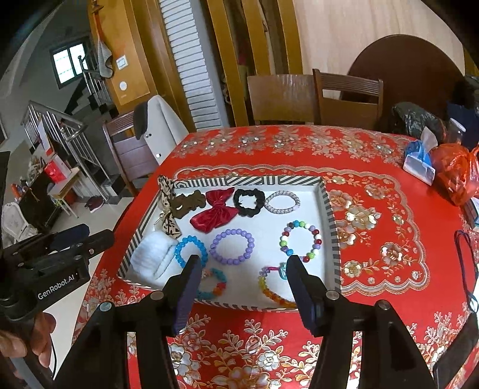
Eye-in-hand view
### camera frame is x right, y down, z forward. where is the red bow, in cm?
(-4.6, 0.9, 30.4)

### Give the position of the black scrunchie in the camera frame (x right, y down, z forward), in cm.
(2.9, -3.4, 34.1)

